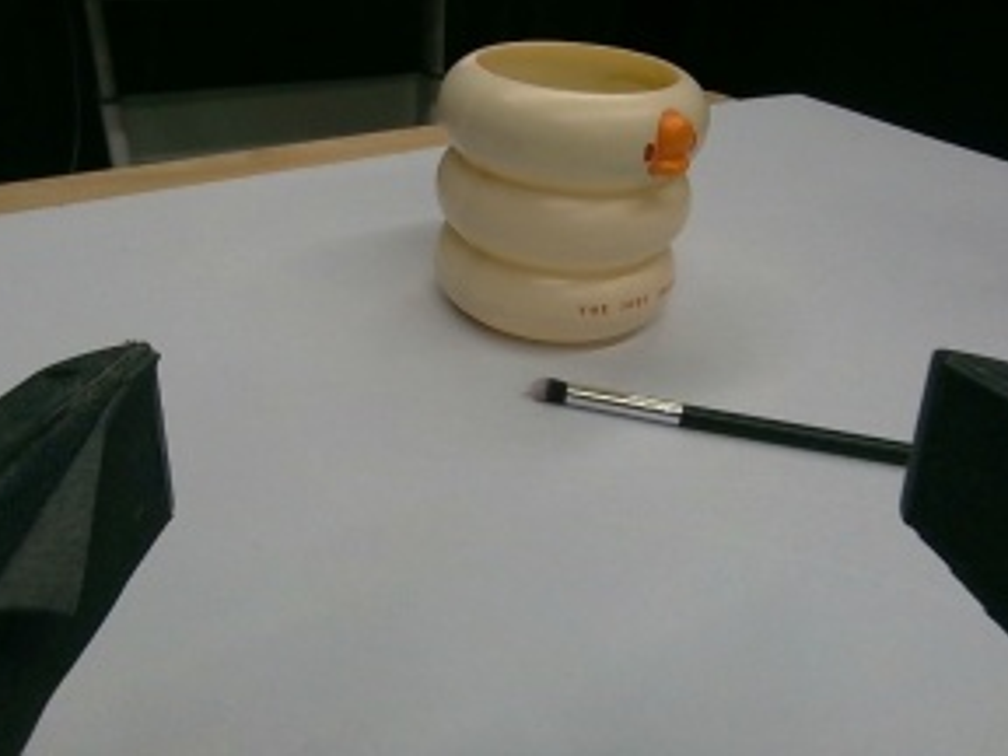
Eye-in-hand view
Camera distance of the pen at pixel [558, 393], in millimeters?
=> 273mm
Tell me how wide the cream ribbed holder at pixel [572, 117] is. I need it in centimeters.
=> 9.4cm
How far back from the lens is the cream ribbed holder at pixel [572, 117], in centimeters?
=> 25.5cm
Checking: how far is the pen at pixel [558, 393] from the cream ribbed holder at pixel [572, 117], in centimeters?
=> 9.6cm
